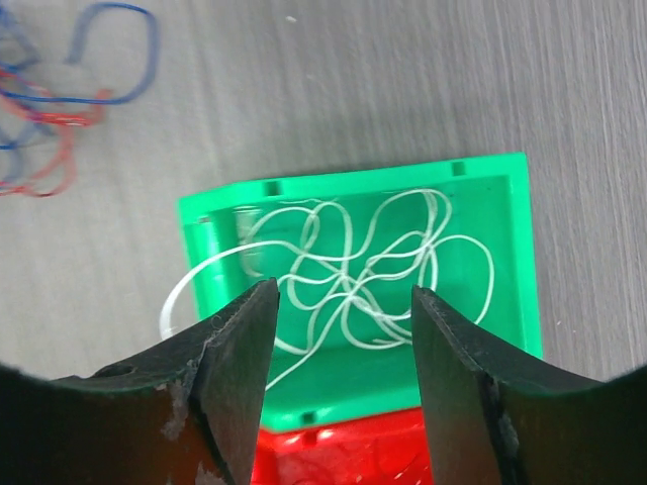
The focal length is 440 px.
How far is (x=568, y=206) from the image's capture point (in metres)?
0.294

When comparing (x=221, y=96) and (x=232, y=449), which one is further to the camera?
(x=221, y=96)

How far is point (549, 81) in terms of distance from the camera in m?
0.285

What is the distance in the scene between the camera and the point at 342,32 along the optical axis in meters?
0.274

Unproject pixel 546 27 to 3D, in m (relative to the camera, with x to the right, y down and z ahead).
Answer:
(0.149, -0.144, 0.281)

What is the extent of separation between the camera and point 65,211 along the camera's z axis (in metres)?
0.274

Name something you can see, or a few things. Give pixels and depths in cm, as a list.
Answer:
- green tray (517,253): 21.3 cm

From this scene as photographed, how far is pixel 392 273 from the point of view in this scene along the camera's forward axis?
286 mm

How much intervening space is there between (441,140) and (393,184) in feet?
0.326

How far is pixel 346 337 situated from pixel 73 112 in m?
0.217

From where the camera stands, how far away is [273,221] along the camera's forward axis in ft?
0.913

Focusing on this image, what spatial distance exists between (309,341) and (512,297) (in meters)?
0.128

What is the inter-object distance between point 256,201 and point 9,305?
0.187 m

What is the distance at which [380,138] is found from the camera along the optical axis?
282 mm

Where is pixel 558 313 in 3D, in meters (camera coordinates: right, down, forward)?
(0.168, 0.051, 0.301)

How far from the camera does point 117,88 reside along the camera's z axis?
26.9 centimetres

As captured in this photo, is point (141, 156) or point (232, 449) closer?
point (232, 449)

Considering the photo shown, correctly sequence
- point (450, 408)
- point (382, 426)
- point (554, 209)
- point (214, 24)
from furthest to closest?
point (554, 209) → point (214, 24) → point (382, 426) → point (450, 408)
